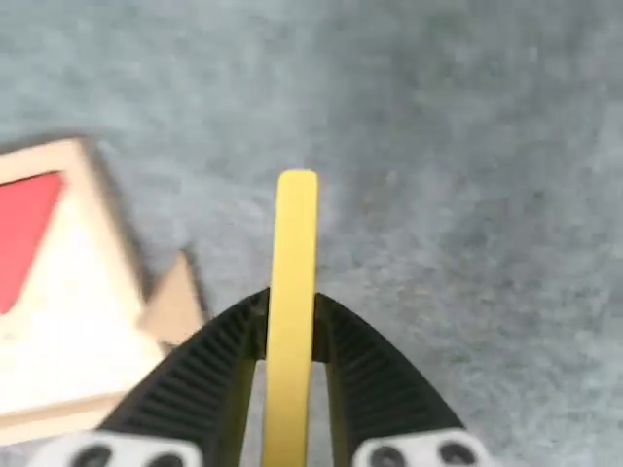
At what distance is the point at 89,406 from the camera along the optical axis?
0.638ft

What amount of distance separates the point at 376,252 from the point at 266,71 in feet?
0.261

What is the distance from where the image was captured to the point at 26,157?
158mm

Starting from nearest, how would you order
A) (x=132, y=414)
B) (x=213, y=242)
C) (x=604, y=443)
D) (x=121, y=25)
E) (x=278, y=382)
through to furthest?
(x=132, y=414) → (x=278, y=382) → (x=121, y=25) → (x=213, y=242) → (x=604, y=443)

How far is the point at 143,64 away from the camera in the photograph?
15.4 cm

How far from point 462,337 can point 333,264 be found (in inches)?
2.55

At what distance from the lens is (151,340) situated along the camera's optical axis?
18.7 cm

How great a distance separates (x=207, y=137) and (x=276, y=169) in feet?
0.091

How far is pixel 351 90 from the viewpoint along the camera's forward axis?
0.156m

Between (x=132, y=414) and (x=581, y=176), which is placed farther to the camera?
(x=581, y=176)

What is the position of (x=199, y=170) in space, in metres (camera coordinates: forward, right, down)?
(0.166, -0.046, -0.024)

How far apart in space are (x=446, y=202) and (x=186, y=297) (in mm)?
109

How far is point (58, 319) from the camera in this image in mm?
186

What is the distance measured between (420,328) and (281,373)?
0.317ft

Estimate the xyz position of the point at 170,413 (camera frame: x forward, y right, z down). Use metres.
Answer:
(0.083, -0.028, 0.034)

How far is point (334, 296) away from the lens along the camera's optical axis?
18.3 cm

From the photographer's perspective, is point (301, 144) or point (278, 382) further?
point (301, 144)

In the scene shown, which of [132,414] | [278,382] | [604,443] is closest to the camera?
[132,414]

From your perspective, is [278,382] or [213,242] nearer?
[278,382]

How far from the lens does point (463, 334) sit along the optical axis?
18.8 cm

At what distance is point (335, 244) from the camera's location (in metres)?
0.175

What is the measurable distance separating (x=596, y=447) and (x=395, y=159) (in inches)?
6.62

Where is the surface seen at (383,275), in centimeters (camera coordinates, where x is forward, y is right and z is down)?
(17.9, 2.6, 1.7)
